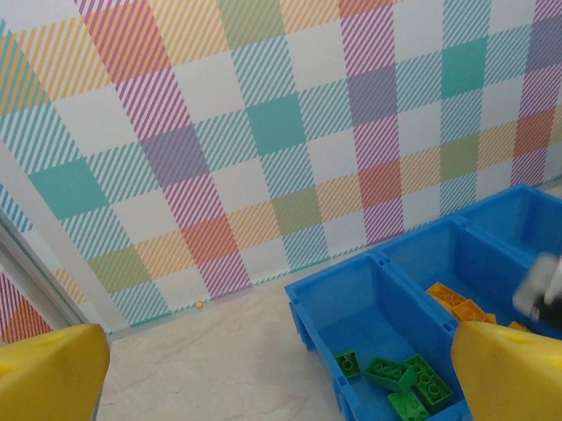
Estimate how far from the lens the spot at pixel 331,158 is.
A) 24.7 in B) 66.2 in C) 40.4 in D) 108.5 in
A
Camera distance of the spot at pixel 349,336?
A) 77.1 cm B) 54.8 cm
B
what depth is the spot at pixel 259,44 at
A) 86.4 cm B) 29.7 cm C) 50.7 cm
C
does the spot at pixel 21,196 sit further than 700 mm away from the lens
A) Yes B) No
B
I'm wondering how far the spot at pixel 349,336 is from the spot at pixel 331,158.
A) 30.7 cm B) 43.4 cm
A
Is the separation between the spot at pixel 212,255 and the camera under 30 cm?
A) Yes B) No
B
